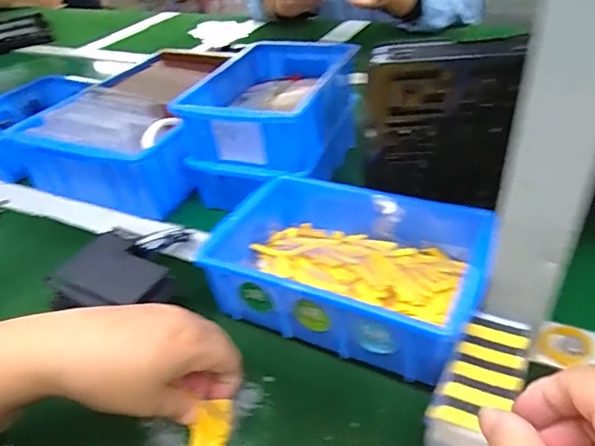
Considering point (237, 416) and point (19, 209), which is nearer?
point (237, 416)

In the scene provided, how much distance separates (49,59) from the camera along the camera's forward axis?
3.675 feet

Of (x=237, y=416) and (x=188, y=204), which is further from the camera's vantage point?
(x=188, y=204)

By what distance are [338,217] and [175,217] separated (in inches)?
7.60

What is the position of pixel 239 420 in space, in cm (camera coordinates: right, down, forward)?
(-3.8, 13.0, 32.3)

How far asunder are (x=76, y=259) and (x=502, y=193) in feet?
1.094

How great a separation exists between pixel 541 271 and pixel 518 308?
0.136 feet

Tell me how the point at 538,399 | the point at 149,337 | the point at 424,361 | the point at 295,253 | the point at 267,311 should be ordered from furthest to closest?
the point at 295,253 > the point at 267,311 > the point at 424,361 > the point at 149,337 > the point at 538,399

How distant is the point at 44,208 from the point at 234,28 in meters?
0.740

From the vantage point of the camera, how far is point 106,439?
0.327 metres

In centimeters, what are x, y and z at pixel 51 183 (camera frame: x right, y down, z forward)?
(-30.7, -5.0, 61.3)

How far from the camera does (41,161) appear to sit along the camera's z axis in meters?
0.552

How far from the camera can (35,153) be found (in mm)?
533

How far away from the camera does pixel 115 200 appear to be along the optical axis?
629 mm

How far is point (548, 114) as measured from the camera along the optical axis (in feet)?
0.794

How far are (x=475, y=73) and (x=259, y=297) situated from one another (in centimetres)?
21.0

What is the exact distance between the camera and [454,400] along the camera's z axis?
0.290 m

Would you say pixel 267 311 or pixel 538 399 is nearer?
pixel 538 399

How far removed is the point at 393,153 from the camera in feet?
1.290

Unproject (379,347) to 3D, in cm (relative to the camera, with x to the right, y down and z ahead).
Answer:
(5.5, 8.3, 32.8)

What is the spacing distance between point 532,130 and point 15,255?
0.500 metres

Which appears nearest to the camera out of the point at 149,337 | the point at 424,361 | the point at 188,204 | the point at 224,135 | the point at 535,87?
the point at 535,87

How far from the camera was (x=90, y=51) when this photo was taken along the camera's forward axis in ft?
3.601
